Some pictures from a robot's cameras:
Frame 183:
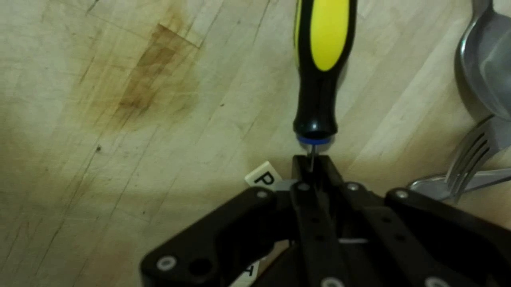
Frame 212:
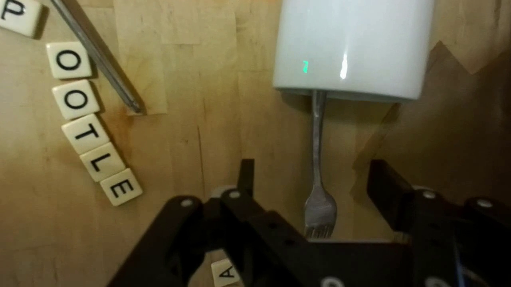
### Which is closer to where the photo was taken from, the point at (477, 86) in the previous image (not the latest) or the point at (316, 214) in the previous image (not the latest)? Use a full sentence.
Out of the point at (477, 86) in the previous image (not the latest) and the point at (316, 214) in the previous image (not the latest), closest to the camera is the point at (316, 214) in the previous image (not the latest).

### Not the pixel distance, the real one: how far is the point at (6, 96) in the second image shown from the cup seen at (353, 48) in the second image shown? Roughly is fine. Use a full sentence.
A string stretched from the point at (6, 96) in the second image shown to the cup seen at (353, 48) in the second image shown would measure 18 cm.

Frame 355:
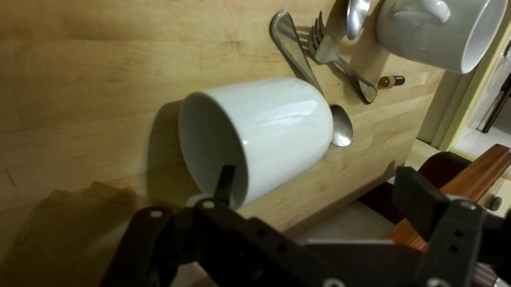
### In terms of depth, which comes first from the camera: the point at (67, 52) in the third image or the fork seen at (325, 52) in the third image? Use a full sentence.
Out of the point at (67, 52) in the third image and the fork seen at (325, 52) in the third image, closest to the camera is the point at (67, 52) in the third image.

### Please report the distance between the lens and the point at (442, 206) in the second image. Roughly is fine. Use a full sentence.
The range from the camera to the point at (442, 206) in the second image is 11 cm.

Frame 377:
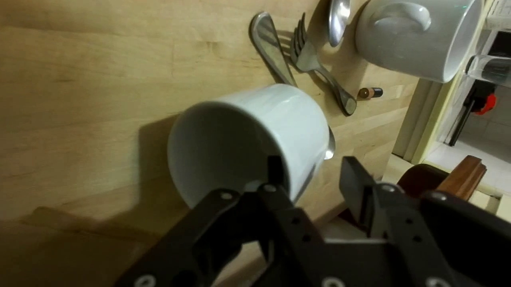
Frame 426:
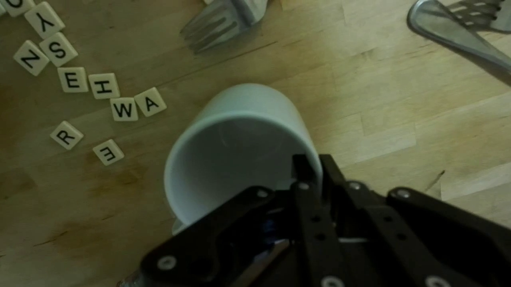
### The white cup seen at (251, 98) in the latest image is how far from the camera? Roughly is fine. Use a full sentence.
The distance from the camera to the white cup seen at (251, 98) in the latest image comes out to 17 cm.

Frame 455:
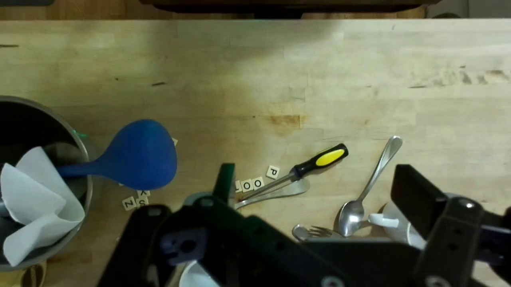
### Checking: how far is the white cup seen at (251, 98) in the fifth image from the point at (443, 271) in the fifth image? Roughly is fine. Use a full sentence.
The distance from the white cup seen at (251, 98) in the fifth image to the point at (443, 271) in the fifth image is 13 cm.

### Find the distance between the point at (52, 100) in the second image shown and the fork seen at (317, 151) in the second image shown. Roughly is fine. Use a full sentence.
From the point at (52, 100) in the second image shown to the fork seen at (317, 151) in the second image shown it is 16 cm.

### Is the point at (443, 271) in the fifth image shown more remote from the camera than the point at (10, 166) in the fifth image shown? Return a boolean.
false

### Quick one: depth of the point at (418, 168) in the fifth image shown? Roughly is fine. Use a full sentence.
The camera sees the point at (418, 168) in the fifth image shown at a depth of 27 cm.

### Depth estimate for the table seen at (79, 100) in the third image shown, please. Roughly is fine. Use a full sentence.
The depth of the table seen at (79, 100) in the third image shown is 17 cm.

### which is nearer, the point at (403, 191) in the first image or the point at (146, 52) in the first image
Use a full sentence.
Out of the point at (403, 191) in the first image and the point at (146, 52) in the first image, closest to the camera is the point at (403, 191) in the first image.

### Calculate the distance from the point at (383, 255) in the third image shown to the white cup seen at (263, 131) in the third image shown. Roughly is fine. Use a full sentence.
The real-world distance between the point at (383, 255) in the third image shown and the white cup seen at (263, 131) in the third image shown is approximately 10 cm.

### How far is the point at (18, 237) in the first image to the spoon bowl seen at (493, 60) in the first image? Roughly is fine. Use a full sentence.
The vector from the point at (18, 237) in the first image to the spoon bowl seen at (493, 60) in the first image has a length of 30 cm.

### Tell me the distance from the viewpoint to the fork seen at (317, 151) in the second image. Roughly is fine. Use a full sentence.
From where the picture was taken, the fork seen at (317, 151) in the second image is about 20 cm away.

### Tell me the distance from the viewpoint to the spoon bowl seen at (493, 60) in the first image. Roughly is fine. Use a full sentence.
The distance between the lens and the spoon bowl seen at (493, 60) in the first image is 17 cm.

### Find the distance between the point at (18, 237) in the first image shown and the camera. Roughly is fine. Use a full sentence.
Seen from the camera, the point at (18, 237) in the first image shown lies at a depth of 18 cm.

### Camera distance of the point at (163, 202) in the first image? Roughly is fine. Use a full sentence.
From where the picture was taken, the point at (163, 202) in the first image is about 18 cm away.

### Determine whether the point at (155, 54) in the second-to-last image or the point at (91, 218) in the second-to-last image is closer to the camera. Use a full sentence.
Comparing the point at (155, 54) in the second-to-last image and the point at (91, 218) in the second-to-last image, the smaller distance from the camera belongs to the point at (155, 54) in the second-to-last image.

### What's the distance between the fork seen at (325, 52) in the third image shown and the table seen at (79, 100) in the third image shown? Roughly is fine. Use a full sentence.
The straight-line distance between the fork seen at (325, 52) in the third image shown and the table seen at (79, 100) in the third image shown is 21 cm.

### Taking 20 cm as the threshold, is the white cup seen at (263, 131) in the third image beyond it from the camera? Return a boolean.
false

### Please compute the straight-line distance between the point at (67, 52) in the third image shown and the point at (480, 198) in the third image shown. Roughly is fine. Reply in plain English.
Straight-line distance, the point at (67, 52) in the third image shown to the point at (480, 198) in the third image shown: 47 cm.

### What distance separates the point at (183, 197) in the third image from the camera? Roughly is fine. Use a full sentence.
The point at (183, 197) in the third image lies at roughly 25 cm from the camera.

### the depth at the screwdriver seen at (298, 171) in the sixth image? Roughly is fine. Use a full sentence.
The screwdriver seen at (298, 171) in the sixth image lies at roughly 48 cm from the camera.

